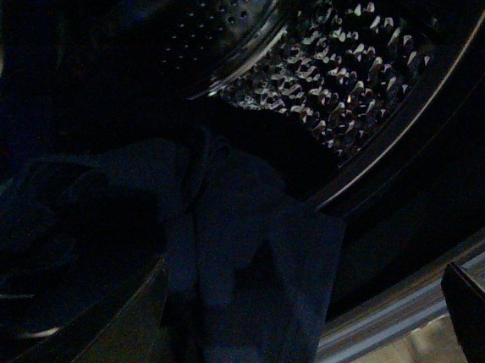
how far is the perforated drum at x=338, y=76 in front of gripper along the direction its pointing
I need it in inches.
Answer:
14.7 inches or so.
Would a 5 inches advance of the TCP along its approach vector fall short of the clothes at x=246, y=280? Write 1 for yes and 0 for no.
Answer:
0
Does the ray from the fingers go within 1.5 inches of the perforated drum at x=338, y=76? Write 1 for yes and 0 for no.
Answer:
0
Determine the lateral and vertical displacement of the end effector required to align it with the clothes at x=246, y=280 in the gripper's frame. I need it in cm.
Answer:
The gripper should go 2.5 centimetres left and 8.0 centimetres down.
